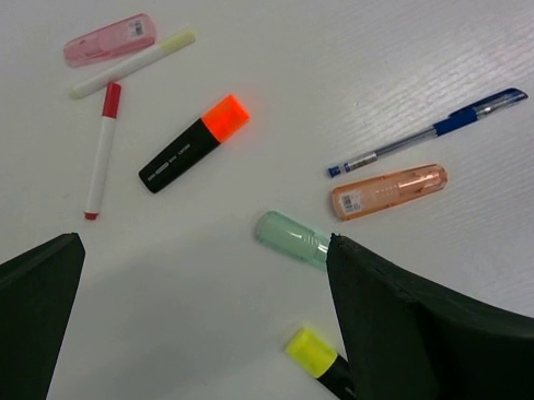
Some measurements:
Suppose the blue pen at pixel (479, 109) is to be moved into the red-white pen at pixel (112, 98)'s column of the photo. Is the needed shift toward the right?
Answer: no
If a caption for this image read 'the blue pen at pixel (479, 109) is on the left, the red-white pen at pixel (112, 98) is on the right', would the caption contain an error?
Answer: yes
